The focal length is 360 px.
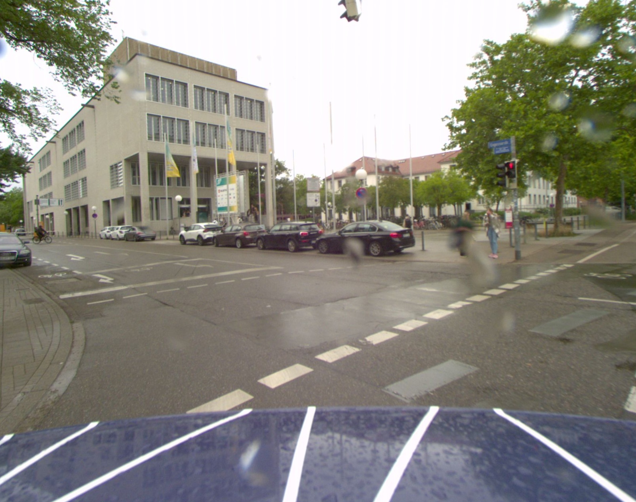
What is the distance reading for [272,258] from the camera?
53.1 ft

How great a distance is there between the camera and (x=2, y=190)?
2041 inches

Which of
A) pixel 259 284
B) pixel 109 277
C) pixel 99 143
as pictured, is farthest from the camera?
pixel 99 143

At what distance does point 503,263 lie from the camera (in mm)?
11367

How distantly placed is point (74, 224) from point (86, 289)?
2405 inches

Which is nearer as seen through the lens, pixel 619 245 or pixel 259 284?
pixel 259 284

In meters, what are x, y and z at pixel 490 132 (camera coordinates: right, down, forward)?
(8.48, -5.91, 17.74)

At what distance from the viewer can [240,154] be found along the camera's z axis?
44.9 m

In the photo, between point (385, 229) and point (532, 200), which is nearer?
point (385, 229)

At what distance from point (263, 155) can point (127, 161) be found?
1631cm

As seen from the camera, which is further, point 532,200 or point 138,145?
point 532,200

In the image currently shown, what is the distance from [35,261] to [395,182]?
32.4 metres

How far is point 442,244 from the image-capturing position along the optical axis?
17939mm

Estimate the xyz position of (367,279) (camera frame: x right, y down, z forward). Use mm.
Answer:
(1257, 709, 9533)

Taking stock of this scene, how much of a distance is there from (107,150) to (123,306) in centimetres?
4523

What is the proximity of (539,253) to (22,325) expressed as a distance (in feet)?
48.2

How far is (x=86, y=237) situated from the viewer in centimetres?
4762

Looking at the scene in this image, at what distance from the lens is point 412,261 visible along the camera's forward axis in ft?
43.8

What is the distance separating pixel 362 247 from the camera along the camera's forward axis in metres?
15.0

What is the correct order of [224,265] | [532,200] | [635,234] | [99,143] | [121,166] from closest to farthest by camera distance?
[224,265], [635,234], [121,166], [99,143], [532,200]

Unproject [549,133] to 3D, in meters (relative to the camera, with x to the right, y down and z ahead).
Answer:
(9.24, -4.73, 14.40)

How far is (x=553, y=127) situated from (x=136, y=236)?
3236 centimetres

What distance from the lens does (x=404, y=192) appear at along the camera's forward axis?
3922 cm
